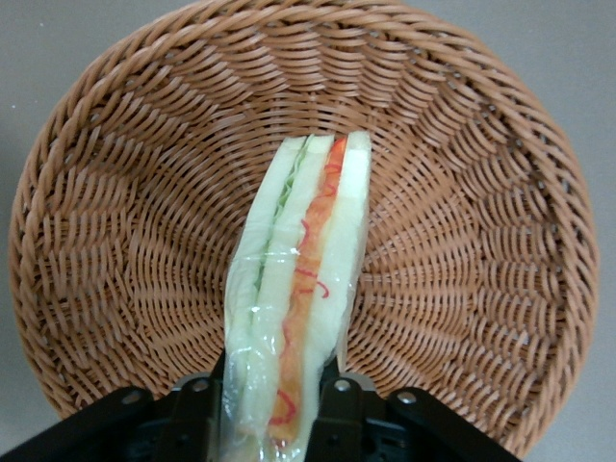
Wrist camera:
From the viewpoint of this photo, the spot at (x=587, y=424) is two hundred sixty-one millimetres away.
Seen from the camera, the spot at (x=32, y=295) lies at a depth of one hundred ninety-three millimetres.
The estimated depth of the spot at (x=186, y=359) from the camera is two hundred forty-one millimetres.
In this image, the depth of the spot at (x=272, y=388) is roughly one hundred twenty-six millimetres.
